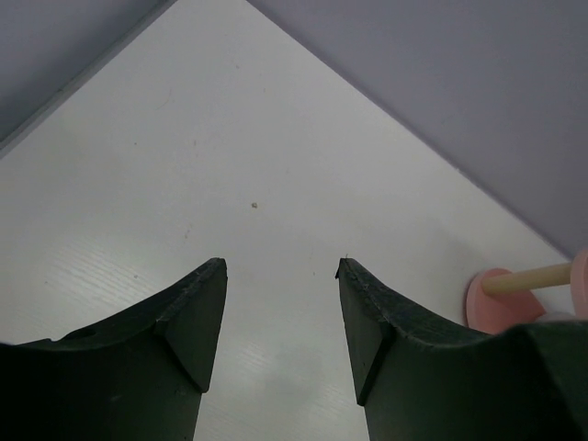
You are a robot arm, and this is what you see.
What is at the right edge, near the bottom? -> It's a pinkish-red object with a light, wood-coloured rod.
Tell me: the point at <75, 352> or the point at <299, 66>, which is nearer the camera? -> The point at <75, 352>.
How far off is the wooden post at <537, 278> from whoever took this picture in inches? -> 20.7 in.
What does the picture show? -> Two black gripper fingers are over a mostly bare, pale surface, with a pinkish-red object that has a light wooden rod at the right edge.
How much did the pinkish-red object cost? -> I can't tell its price from the photo.
